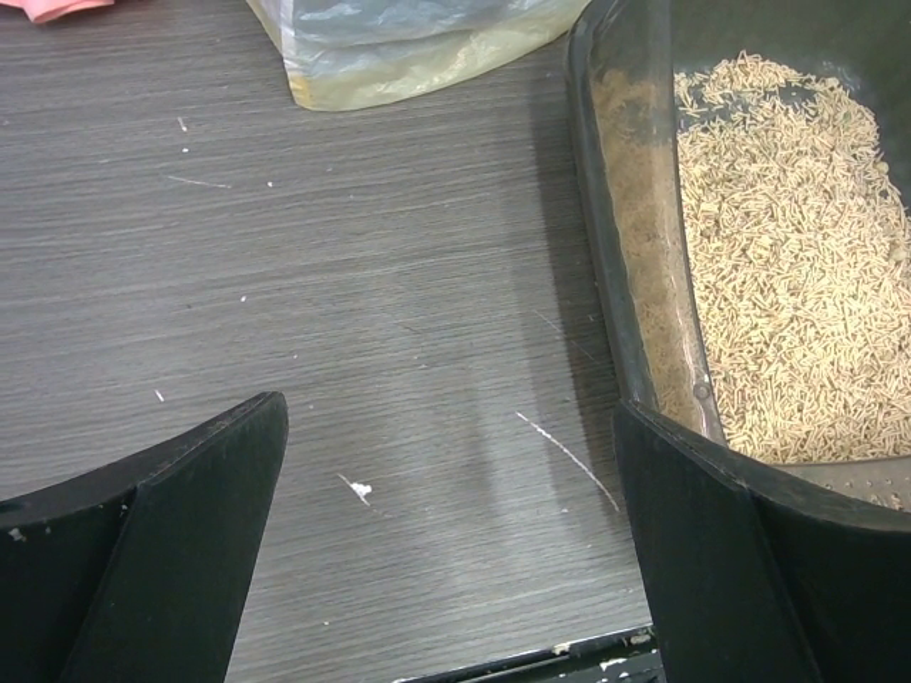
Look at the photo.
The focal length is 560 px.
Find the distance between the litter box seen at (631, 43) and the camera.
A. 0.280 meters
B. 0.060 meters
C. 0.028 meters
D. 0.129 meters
A
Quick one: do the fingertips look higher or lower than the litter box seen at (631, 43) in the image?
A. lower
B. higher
A
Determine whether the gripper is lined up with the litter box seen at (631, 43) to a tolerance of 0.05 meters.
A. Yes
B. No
B
